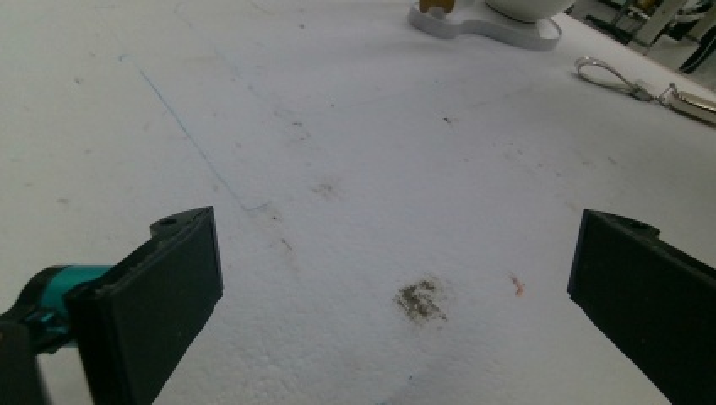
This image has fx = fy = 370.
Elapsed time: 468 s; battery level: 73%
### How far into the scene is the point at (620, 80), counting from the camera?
It's roughly 45.4 centimetres from the lens.

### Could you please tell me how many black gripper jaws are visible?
There are two black gripper jaws in view.

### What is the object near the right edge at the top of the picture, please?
It is a shiny metallic cylinder with a looped cord attached to one end.

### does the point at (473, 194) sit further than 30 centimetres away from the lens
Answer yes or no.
No

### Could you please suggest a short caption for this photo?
Open gripper above a marked white surface

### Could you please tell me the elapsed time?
468 s

